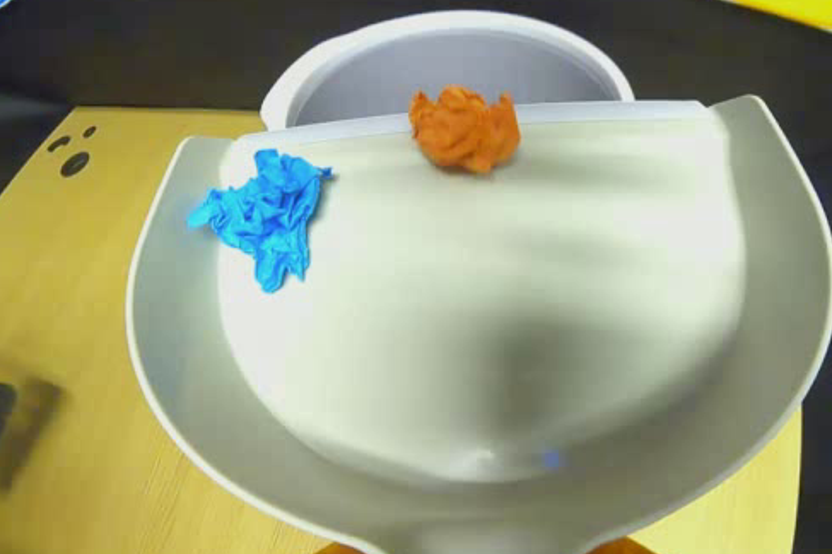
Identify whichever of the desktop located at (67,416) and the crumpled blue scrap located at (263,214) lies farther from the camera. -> The desktop is farther.
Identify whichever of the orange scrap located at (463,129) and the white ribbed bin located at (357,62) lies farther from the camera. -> The white ribbed bin is farther.
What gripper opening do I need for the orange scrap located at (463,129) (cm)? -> I'd estimate 3.5 centimetres.
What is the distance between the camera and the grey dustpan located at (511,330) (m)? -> Close to 0.156 metres.
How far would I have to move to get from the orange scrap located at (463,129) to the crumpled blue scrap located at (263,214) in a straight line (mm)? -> My estimate is 71 millimetres.
